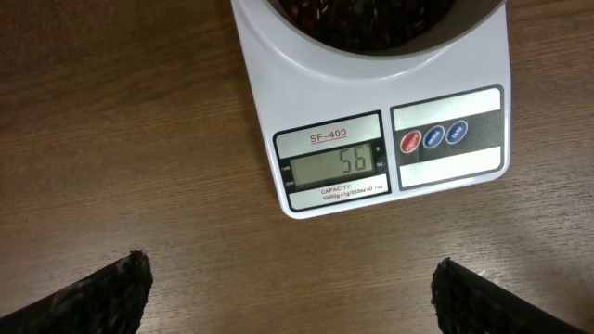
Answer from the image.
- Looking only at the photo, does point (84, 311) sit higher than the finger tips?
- no
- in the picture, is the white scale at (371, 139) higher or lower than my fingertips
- higher
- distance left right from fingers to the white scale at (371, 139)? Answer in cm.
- 4.7 centimetres right
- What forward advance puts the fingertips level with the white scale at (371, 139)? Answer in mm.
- 107 millimetres
